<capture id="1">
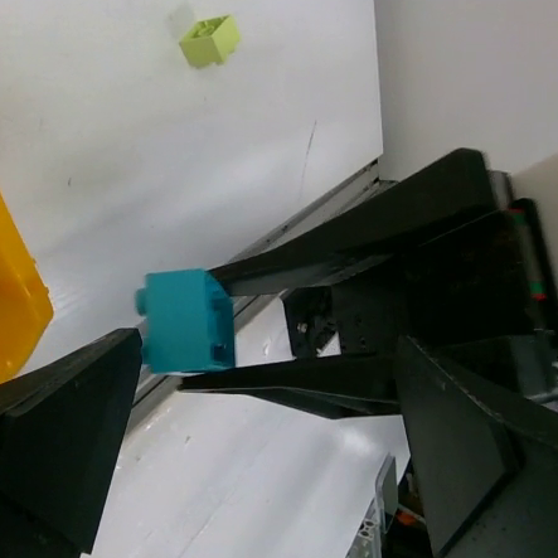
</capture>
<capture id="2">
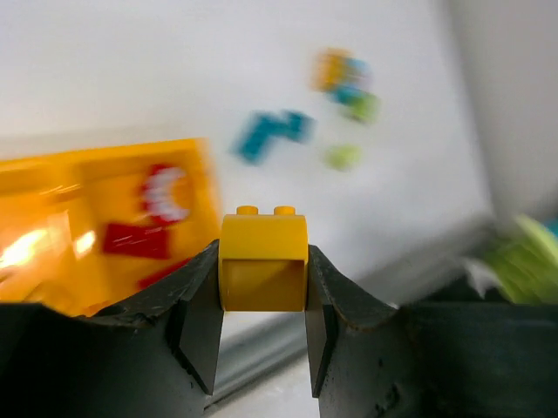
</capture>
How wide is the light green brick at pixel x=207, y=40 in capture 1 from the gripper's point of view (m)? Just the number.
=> 0.044
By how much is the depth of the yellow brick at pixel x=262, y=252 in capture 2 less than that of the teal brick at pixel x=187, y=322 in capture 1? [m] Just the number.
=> 0.038
